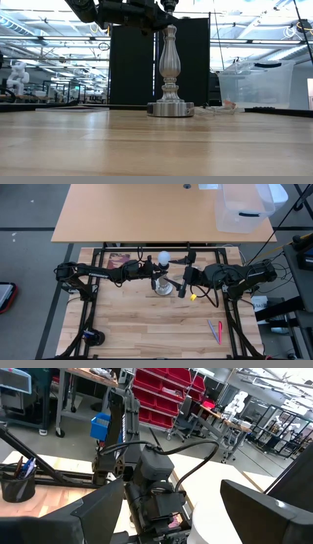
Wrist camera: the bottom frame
Prompt: how much sideways and how much vertical for the gripper to target the white globe at column 210, row 525
Answer in cm. Answer in a sentence.
Response: You'd go 4.2 centimetres right and 6.1 centimetres down.

Prompt: what's the forward distance to the white globe at column 210, row 525 from the fingertips along the approach axis
Answer in cm. Tell me briefly.
Response: The white globe at column 210, row 525: 2.4 centimetres.

